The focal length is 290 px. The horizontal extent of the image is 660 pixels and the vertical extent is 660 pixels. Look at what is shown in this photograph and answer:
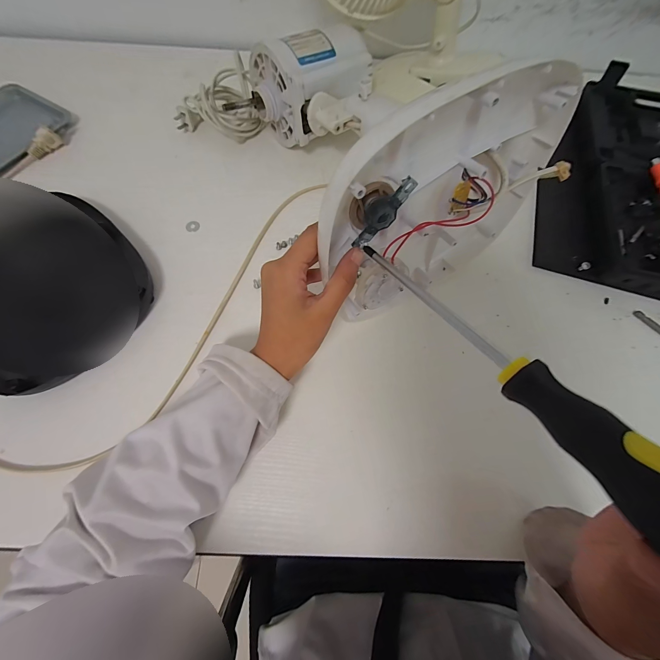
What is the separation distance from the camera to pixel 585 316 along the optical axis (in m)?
0.326

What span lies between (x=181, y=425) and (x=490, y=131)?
0.328 m

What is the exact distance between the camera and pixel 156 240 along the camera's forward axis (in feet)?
1.105

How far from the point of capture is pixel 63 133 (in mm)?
388

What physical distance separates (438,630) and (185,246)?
50.4 cm

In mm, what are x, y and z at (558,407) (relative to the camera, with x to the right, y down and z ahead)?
(95, 32, 119)

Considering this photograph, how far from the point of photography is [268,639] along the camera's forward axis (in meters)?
0.366

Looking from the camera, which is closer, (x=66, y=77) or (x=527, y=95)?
(x=527, y=95)

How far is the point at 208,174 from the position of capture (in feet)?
1.252

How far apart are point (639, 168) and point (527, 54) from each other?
284mm

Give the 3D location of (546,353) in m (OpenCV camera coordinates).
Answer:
(0.234, 0.026, 0.310)

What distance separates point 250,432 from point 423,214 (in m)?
0.240

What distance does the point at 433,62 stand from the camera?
380mm

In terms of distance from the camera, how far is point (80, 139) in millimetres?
393

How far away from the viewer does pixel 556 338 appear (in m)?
0.319

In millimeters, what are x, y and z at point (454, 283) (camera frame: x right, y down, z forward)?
(142, -53, 327)

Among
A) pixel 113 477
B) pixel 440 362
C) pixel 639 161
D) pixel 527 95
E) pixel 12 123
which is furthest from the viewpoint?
pixel 12 123

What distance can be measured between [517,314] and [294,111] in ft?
1.139

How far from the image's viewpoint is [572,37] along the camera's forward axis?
0.452 m

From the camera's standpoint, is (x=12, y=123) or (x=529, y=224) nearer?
(x=529, y=224)

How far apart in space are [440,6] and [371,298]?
1.182 ft

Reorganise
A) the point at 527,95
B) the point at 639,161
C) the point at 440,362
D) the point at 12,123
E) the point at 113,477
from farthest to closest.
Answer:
the point at 12,123, the point at 639,161, the point at 440,362, the point at 527,95, the point at 113,477

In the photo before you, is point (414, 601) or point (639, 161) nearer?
point (414, 601)
